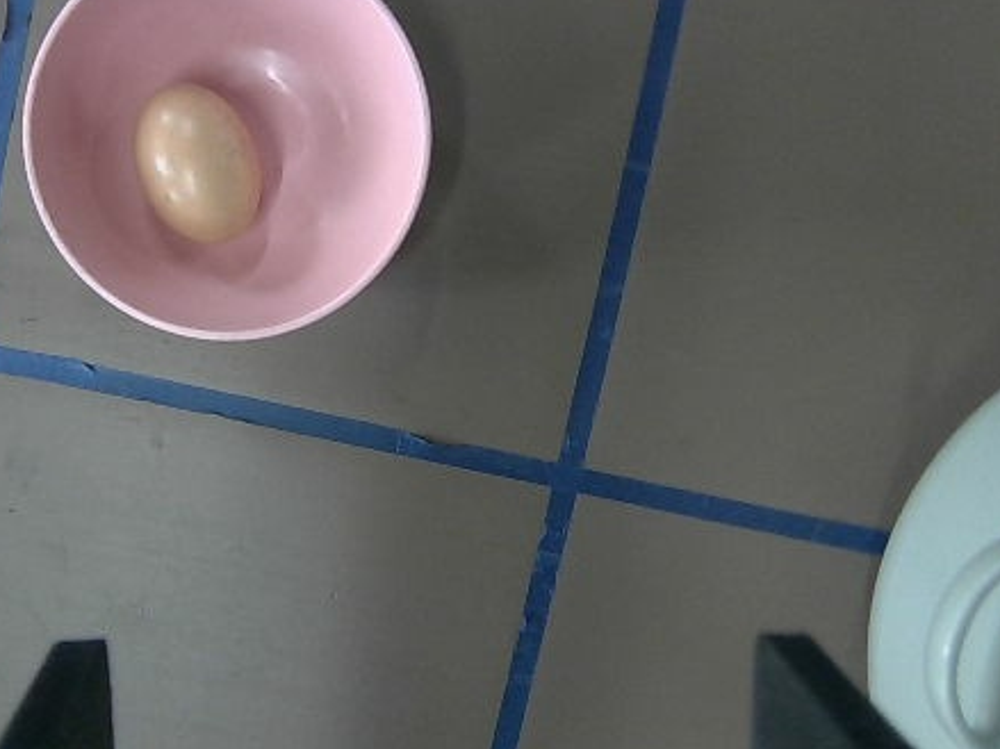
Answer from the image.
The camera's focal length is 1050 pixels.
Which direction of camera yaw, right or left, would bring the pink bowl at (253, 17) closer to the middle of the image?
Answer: left
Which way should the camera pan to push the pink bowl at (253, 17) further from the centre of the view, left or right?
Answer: right
